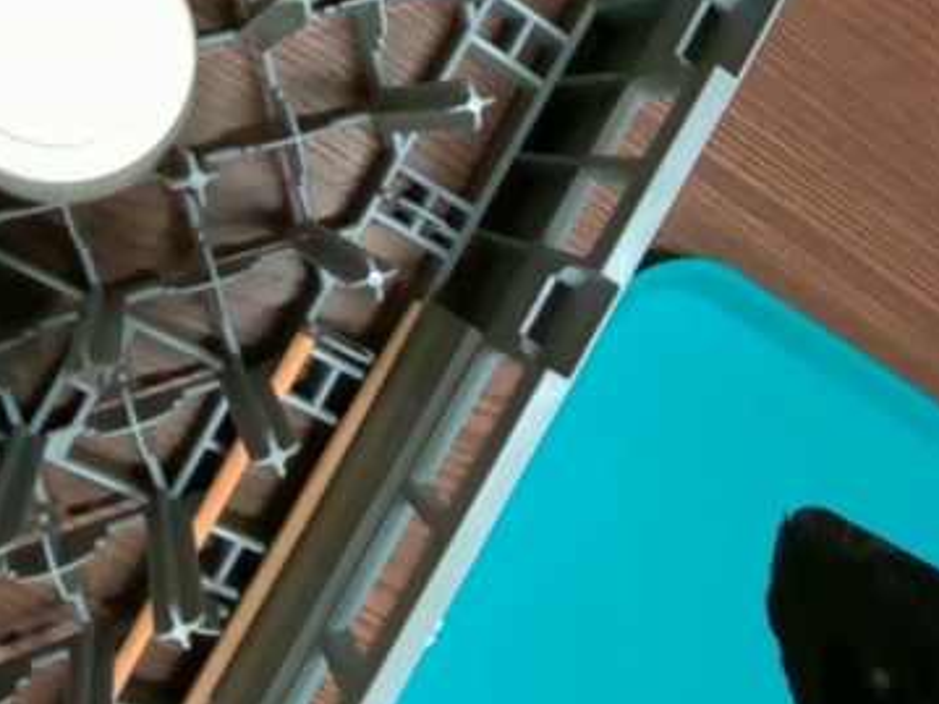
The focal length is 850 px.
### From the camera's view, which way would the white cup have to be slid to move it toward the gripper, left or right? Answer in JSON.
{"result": "right"}

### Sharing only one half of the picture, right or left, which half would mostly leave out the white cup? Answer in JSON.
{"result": "right"}

